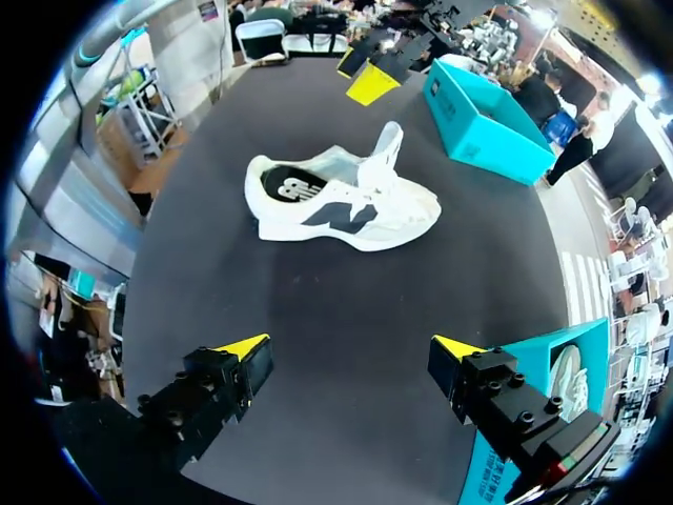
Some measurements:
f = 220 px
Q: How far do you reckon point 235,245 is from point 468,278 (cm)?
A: Around 38.6 cm.
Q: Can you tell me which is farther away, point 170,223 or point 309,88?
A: Point 309,88.
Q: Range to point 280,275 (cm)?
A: Around 30.6 cm.
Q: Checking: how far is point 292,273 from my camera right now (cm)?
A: Around 31.0 cm.
